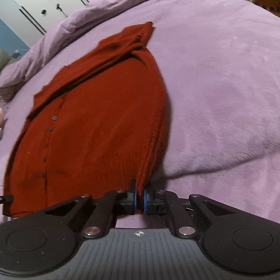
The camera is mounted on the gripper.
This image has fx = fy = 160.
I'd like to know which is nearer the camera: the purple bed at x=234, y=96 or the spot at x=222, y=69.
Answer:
The purple bed at x=234, y=96
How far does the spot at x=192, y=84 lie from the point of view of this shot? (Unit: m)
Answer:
0.170 meters
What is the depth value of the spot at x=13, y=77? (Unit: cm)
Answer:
85.1 centimeters
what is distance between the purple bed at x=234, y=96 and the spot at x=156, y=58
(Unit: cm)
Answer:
15.7 centimeters
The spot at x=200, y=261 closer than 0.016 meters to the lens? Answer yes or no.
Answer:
No
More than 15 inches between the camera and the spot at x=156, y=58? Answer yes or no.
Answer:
No
